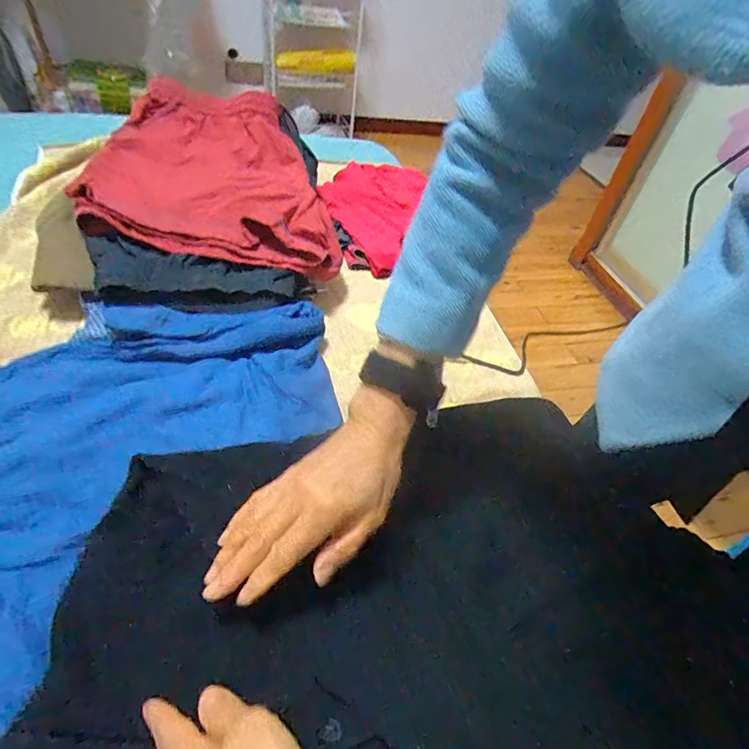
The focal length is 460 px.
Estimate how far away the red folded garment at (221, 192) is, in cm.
62.1
